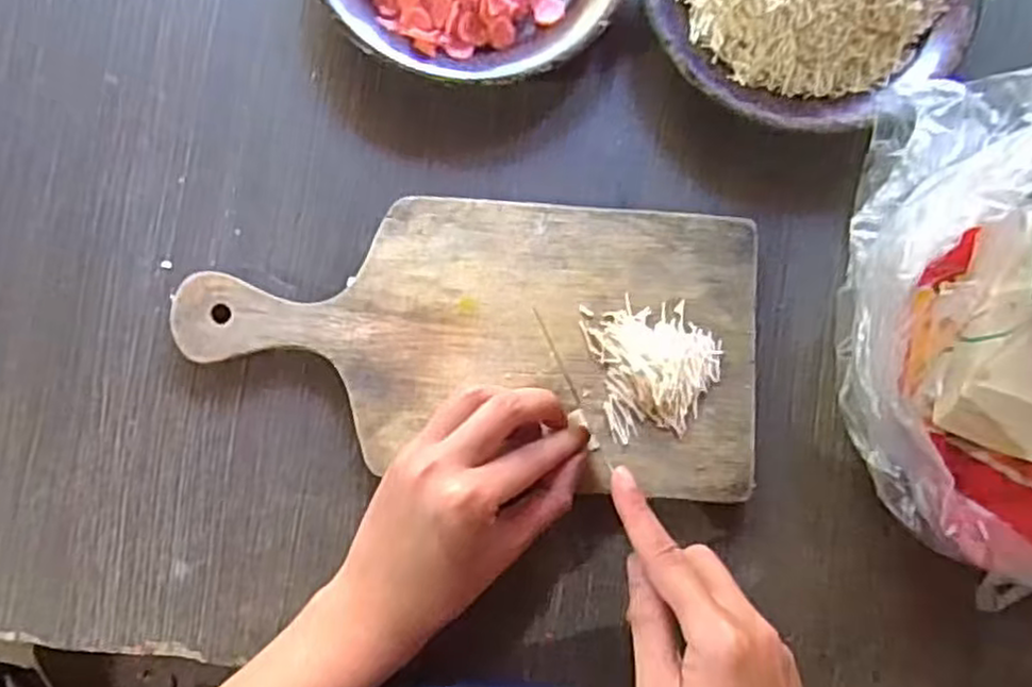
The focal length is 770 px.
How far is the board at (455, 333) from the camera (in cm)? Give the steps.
Edge pixels: (169, 318), (755, 362)
Real size ≈ 32.2 cm
Size in pixels = √((755 − 169)² + (362 − 318)²) = 588 px
Distance = focal length × real size / size in pixels = 770 × 32.2 / 588 = 42.2 cm
